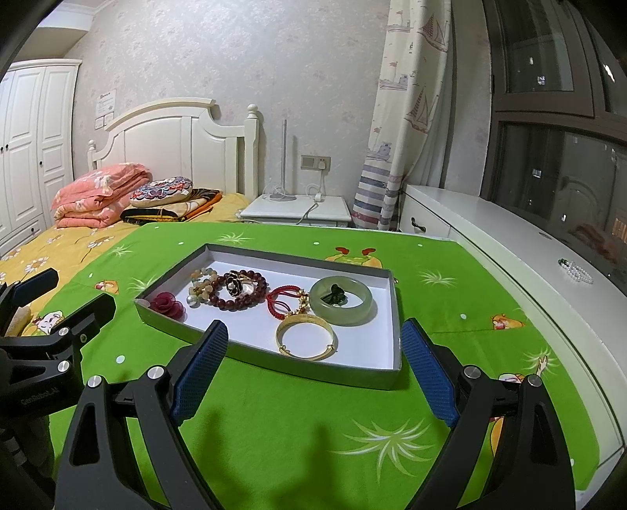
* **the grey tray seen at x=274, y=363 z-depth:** 199 mm.
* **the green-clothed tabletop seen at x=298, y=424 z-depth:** 162 mm.
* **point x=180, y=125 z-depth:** 1202 mm.
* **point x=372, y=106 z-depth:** 1188 mm.
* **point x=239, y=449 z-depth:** 135 mm.
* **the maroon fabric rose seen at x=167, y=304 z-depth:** 244 mm.
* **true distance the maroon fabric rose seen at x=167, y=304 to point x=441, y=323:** 338 mm.
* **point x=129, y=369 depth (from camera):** 176 mm.
